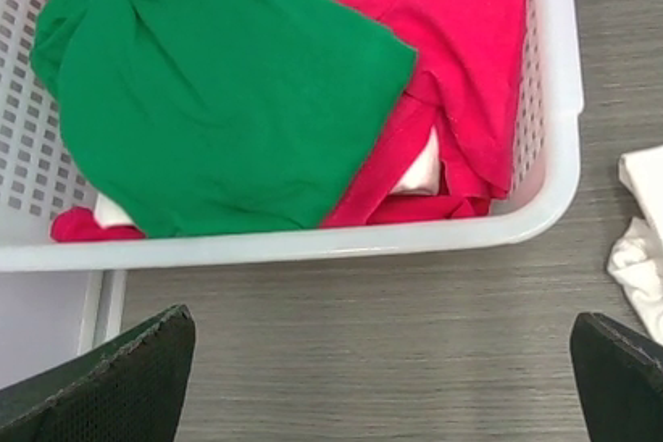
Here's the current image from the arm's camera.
Could you tell me how far to the left or right the basket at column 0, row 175 is from the fingers? Tell me briefly.
9.3 inches left or so.
Whether the green shirt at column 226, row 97 is to the gripper's right. Reply YES or NO.
NO
